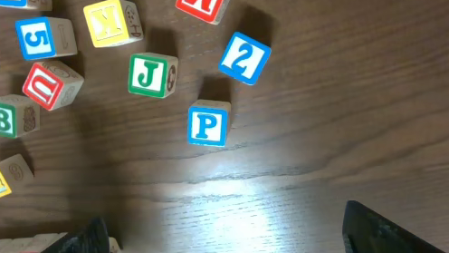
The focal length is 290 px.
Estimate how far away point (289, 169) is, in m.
0.259
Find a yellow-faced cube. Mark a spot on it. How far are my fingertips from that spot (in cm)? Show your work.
Where the fingertips would meet: pixel (214, 232), depth ≈ 9.5 cm
Yellow-faced cube: pixel (112, 17), depth ≈ 21.6 cm
Ahead = object depth - fingertip depth = 21.6 - 9.5 = 12.1 cm
Right of the fingertips ≈ -7.6 cm
Down from the fingertips ≈ -11.4 cm
Straight-line distance = √(ahead² + right² + down²) = √(12.1² + (-7.6)² + (-11.4)²) = 18.3 cm
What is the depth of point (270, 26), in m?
0.230
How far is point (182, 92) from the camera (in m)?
0.255
